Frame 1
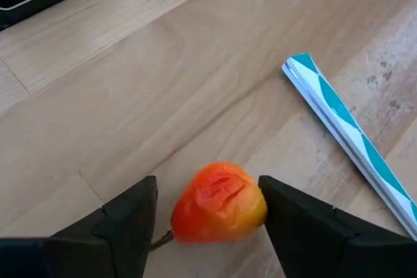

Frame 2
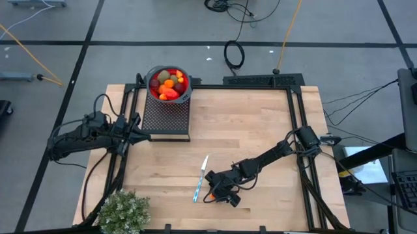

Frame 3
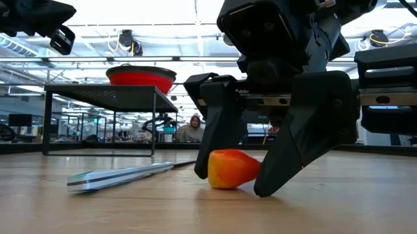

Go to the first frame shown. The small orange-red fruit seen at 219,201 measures 3.2 centimeters across.
